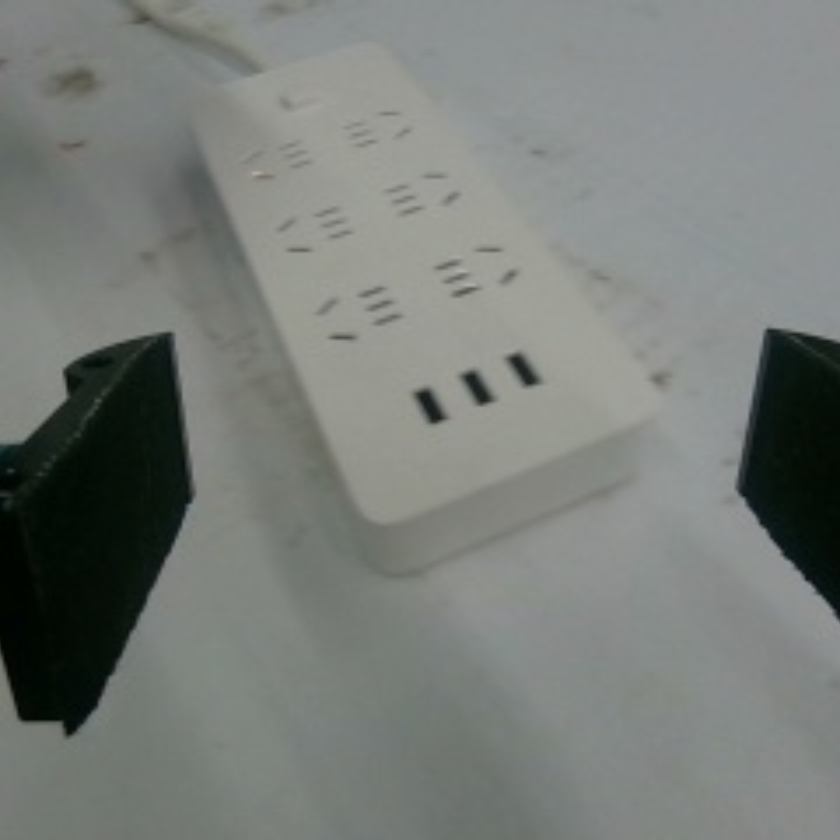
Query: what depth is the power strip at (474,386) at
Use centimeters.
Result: approx. 20.7 centimeters
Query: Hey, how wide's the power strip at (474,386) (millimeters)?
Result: approx. 85 millimeters
